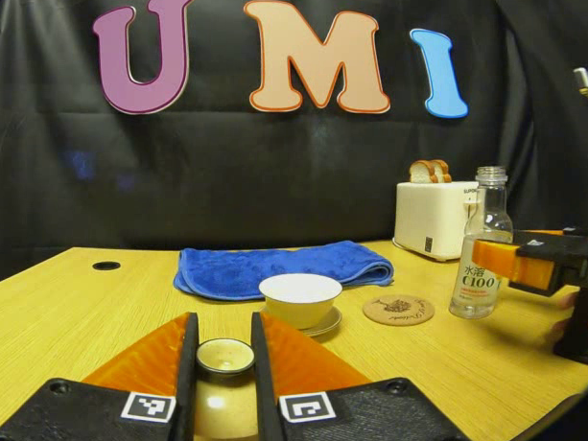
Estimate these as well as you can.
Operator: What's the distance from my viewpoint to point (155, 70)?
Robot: The depth is 53.2 centimeters.
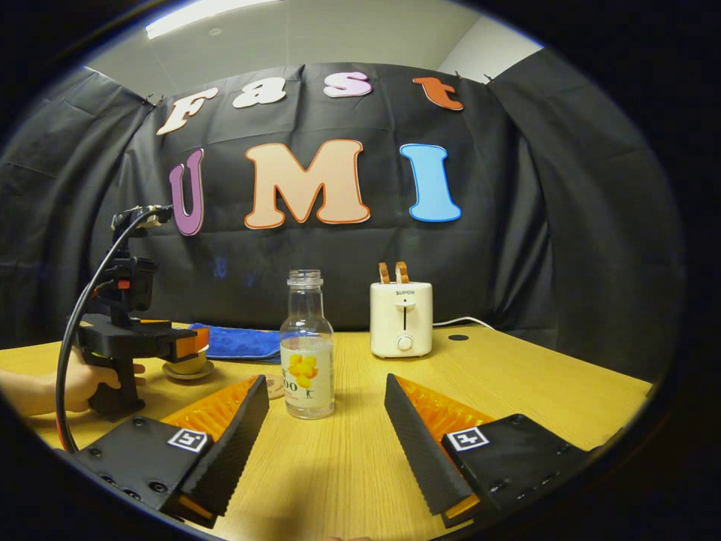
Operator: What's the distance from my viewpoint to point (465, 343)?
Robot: The depth is 52.5 centimeters.
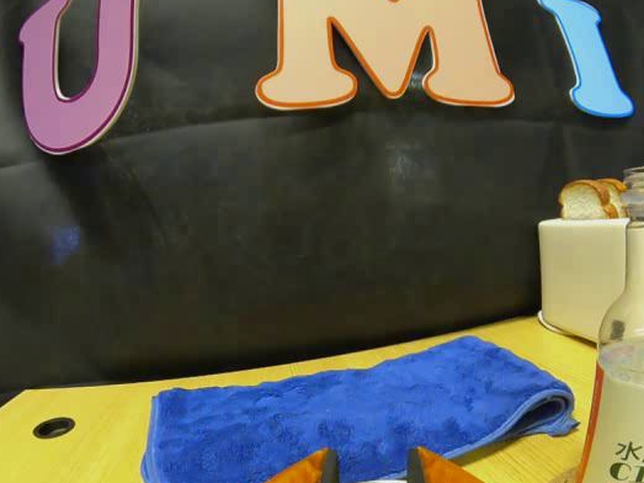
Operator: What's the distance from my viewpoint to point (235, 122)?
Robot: The depth is 43.2 centimeters.
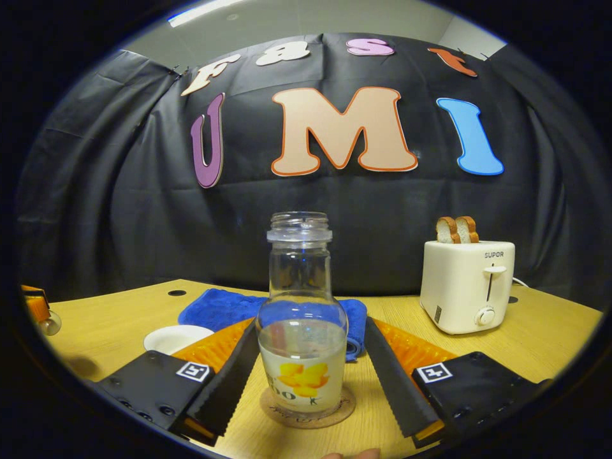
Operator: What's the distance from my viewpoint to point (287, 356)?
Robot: The depth is 9.9 centimeters.
